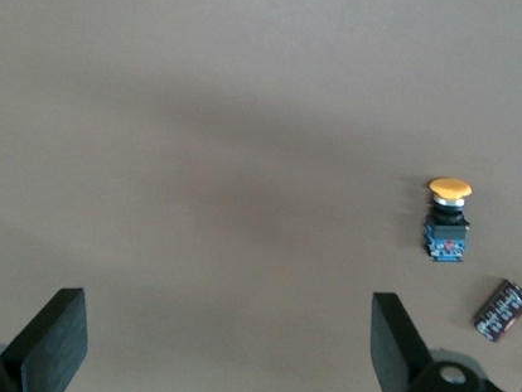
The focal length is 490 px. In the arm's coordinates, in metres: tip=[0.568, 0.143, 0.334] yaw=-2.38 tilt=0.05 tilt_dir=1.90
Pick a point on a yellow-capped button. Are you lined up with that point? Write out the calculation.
Yellow-capped button: at (448, 188)
Going straight down, the gripper lands at: (257, 132)
Gap right in the picture ≈ 0.188 m
Gap up in the picture ≈ -0.055 m
Picture right, in the arm's axes = (cos(yaw), sin(yaw)) = (cos(-2.38), sin(-2.38)) = (-0.724, -0.690)
Picture up, in the arm's axes = (-sin(yaw), cos(yaw)) = (0.690, -0.724)
Move = gap right · picture right + gap up · picture up = 0.188 · (-0.724, -0.690) + (-0.055) · (0.690, -0.724) = (-0.174, -0.090) m
Goal = tip + move = (0.568, 0.143) + (-0.174, -0.090) = (0.394, 0.053) m
Distance to move = √((-0.174)² + (-0.090)²) = 0.196 m
Lined up (within 0.02 m)? 0.196 ≥ 0.02, so no
